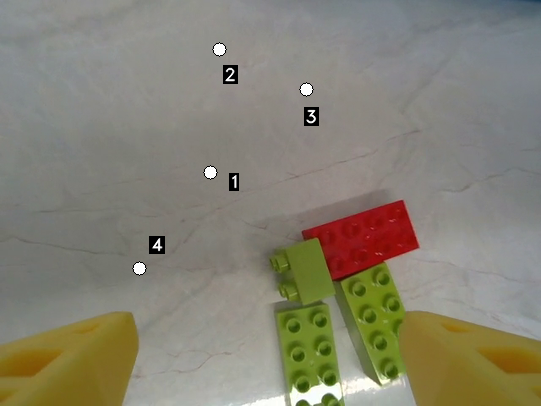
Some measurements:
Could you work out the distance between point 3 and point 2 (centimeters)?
Around 6.3 centimeters.

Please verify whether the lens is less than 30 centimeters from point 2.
Yep.

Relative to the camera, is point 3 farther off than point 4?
Yep.

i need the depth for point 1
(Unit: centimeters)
Around 20.5 centimeters.

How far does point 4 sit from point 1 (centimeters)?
Around 7.0 centimeters.

